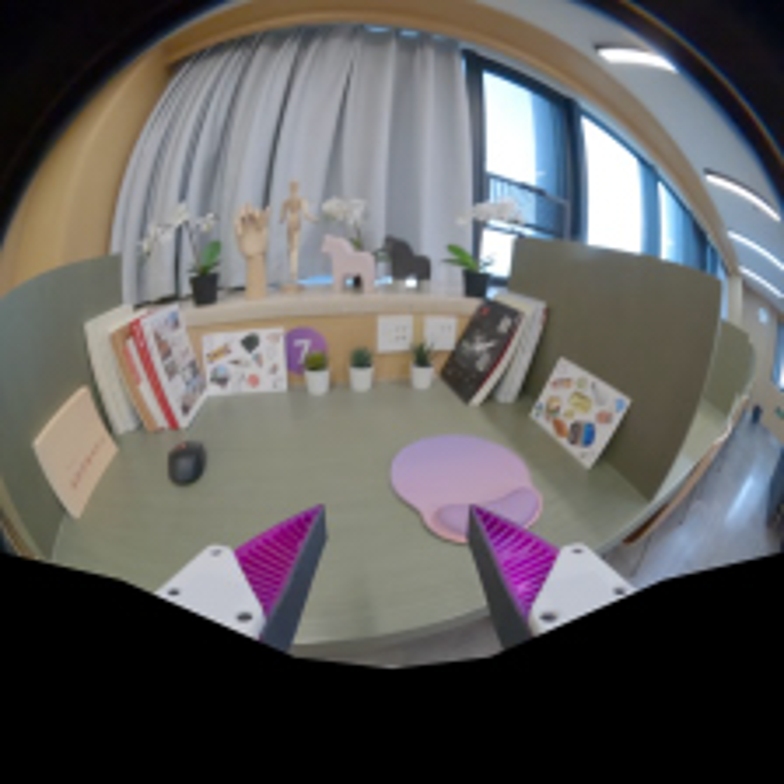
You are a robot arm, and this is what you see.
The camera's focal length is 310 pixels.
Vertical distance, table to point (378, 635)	0.0 in
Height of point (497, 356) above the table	4.6 in
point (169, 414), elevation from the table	1.4 in
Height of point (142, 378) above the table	4.9 in
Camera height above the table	12.7 in
